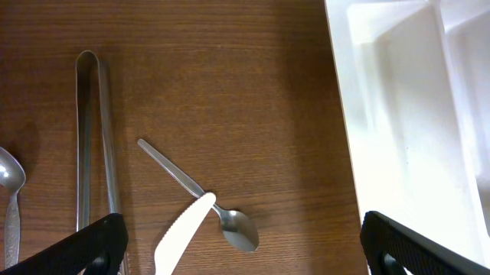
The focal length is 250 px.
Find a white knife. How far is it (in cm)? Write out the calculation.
Location: (171, 247)
Edges: (172, 226), (190, 238)
Span in the image = √((190 − 172)² + (238 − 226)²) = 22 px
True span ≈ 2.0 cm
Depth = focal length × true span ÷ span in the image = 250 × 2.0 ÷ 22 = 22.7 cm
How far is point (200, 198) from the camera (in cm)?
22.3
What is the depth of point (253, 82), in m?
0.238
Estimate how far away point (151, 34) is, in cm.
23.6
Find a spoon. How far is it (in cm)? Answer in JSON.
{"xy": [240, 232], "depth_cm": 21.0}
